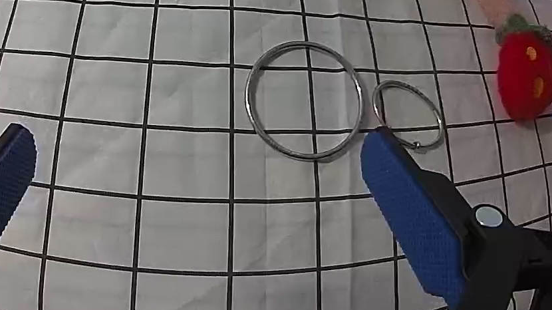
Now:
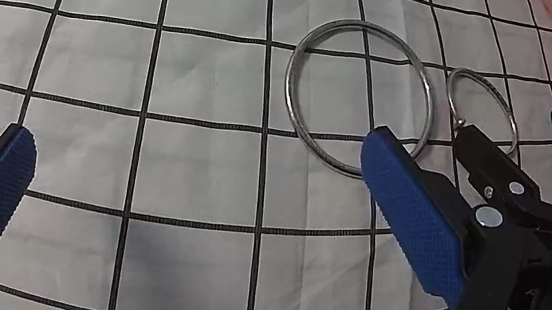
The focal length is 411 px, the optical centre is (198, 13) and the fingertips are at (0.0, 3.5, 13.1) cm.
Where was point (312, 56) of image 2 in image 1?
[265, 72]
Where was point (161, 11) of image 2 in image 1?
[151, 48]
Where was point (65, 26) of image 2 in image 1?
[81, 66]
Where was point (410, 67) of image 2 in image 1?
[345, 74]
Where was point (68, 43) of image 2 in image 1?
[85, 79]
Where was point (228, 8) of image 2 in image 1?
[199, 40]
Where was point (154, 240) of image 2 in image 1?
[159, 213]
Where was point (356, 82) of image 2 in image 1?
[300, 89]
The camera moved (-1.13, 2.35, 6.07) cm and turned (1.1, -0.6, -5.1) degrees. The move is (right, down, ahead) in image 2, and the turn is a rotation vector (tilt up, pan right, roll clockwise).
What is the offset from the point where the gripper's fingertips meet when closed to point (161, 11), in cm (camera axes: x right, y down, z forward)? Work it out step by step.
Same point in image 1: (151, 48)
Lens distortion: small
Without the rotation = (151, 48) rotated by (-1.1, 0.6, 5.1) degrees = (152, 52)
Disparity in y = 52 − 11 = 41 px
Pixels from centre = 52 − 13 = 39 px
Depth = (focal length × move down − pixels from centre × move ahead) ÷ disparity = (411 × 2.35 − 39 × 6.07) ÷ 41 = (965.85 − 236.73) ÷ 41 = 729.12 ÷ 41 = 17.8 cm
Right of the camera = (x − centre x) × depth ÷ focal length = (161 − 198) × 17.8 ÷ 411 = -1.6 cm
Down from the camera = (y − centre y) × depth ÷ focal length = (11 − 13) × 17.8 ÷ 411 = -0.1 cm
From the fingertips = (right, down, depth) − fingertips = (-1.6, -0.1, 17.8) − (0.0, 3.5, 13.1) = (-1.6, -3.6, 4.7) cm
Between the fingers? no
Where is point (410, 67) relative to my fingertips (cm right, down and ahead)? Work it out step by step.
Same point in image 1: (345, 74)
Lens distortion: too large to triangulate
Depth by eye ≈ 17.1 cm
Right of the camera ≈ 9.8 cm
Down from the camera ≈ 2.5 cm
From the fingertips = (right, down, depth) − fingertips = (9.8, 2.5, 17.1) − (0.0, 3.5, 13.1) = (9.8, -1.0, 4.0) cm
Between the fingers? no
